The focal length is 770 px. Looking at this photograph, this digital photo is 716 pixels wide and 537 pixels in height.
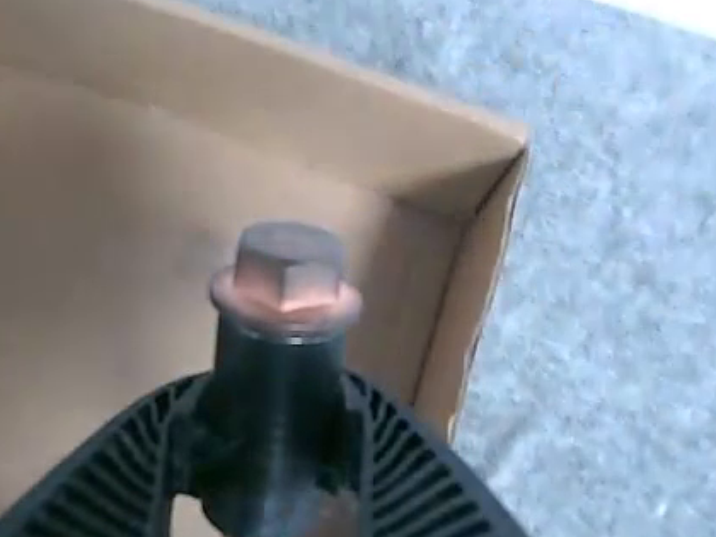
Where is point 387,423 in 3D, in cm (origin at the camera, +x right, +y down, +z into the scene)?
(0.4, 2.2, 10.9)

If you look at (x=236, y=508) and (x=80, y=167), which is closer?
(x=236, y=508)

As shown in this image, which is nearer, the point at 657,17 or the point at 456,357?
the point at 456,357

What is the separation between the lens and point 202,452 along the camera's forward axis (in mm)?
107

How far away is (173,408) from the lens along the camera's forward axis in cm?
10.9

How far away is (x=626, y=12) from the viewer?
0.891ft

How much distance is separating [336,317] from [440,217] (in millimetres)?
137

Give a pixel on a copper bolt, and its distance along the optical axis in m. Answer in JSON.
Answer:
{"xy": [288, 285], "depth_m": 0.093}

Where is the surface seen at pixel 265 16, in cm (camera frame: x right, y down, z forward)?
(-3.1, -8.3, 25.0)

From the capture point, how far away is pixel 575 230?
0.241 meters

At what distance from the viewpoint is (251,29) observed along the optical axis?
0.187 m

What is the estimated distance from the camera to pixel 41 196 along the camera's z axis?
0.717 ft

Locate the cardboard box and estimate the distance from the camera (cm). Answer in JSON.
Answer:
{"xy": [207, 67], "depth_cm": 19.9}

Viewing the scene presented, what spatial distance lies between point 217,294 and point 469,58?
0.599 feet

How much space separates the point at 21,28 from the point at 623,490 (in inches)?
8.26

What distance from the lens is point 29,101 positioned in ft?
0.746

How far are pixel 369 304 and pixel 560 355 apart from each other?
0.057m

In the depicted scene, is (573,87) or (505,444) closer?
(505,444)

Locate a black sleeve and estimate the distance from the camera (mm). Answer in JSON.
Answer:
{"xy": [277, 381], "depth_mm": 99}

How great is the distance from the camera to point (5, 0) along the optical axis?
0.657 ft
